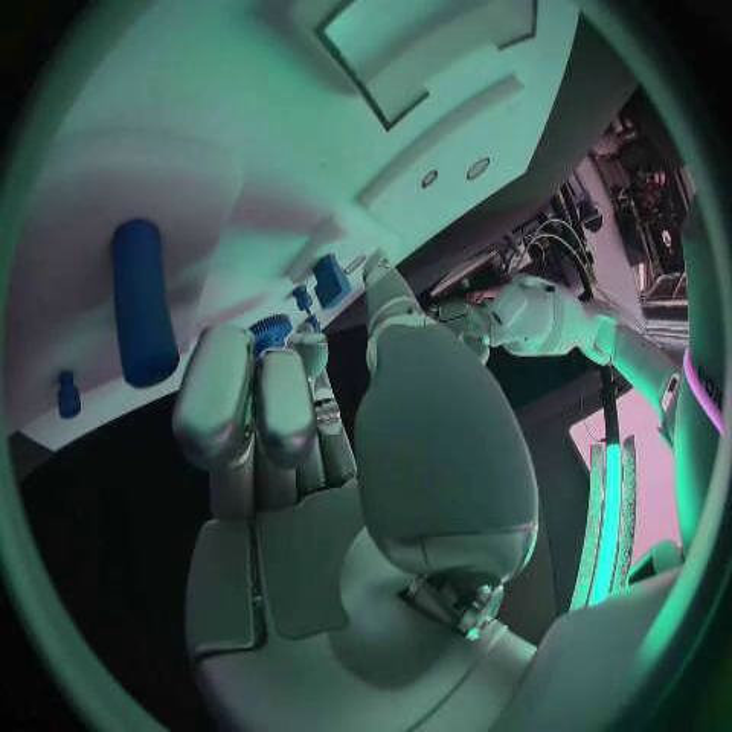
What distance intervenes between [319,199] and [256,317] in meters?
0.114

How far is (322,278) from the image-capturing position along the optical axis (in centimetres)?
13.6

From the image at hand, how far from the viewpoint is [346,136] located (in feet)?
0.216

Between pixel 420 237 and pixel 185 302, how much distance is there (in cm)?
21.8

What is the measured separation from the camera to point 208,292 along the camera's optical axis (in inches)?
3.75

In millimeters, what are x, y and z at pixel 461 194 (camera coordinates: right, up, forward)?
(91, 123, 148)

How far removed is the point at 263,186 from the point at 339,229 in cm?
6.0

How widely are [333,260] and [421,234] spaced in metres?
0.119

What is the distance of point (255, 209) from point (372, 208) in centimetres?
7.1

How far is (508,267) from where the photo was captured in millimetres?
1056

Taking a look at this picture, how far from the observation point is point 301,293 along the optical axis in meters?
0.170

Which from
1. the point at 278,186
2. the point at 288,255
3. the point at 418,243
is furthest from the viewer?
the point at 418,243

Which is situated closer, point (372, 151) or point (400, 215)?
point (372, 151)

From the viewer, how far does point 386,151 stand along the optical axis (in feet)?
0.273

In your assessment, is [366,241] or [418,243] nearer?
[366,241]

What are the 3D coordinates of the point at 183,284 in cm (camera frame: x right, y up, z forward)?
(-8.2, 3.0, 7.2)

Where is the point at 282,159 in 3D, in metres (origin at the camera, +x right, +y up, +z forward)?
(-0.030, 0.063, 0.061)

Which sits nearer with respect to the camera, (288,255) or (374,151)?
(374,151)

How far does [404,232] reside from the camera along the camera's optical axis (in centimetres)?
17.5

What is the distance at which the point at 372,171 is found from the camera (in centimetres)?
9.2

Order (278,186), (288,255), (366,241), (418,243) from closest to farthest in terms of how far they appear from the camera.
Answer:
(278,186) < (288,255) < (366,241) < (418,243)

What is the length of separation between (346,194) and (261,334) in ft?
0.432

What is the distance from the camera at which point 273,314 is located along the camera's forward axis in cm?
19.0
